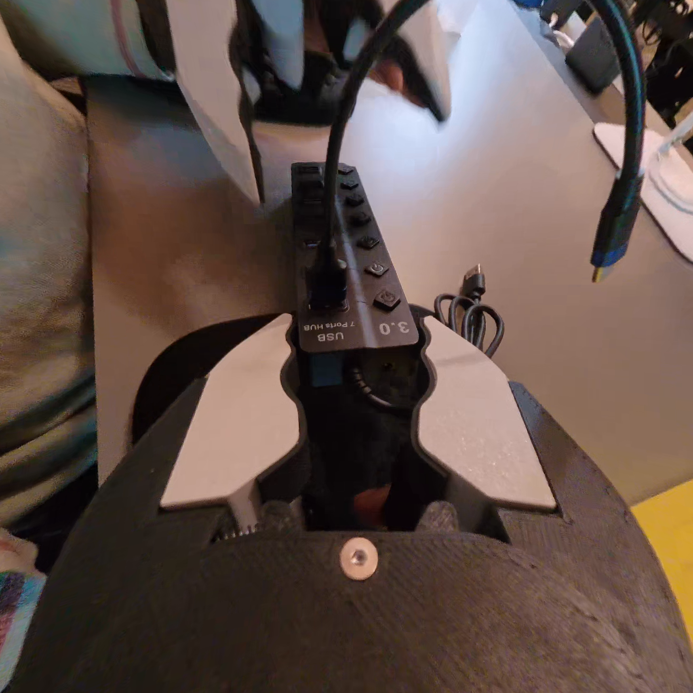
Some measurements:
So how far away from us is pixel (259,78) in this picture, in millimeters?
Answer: About 234 mm.
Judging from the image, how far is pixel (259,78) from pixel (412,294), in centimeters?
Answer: About 19.6 cm.
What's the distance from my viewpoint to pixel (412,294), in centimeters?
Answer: About 22.6 cm.
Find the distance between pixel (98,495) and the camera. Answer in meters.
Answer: About 0.065 m.
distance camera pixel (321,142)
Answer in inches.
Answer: About 10.2 in.
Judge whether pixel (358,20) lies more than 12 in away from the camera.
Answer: No.
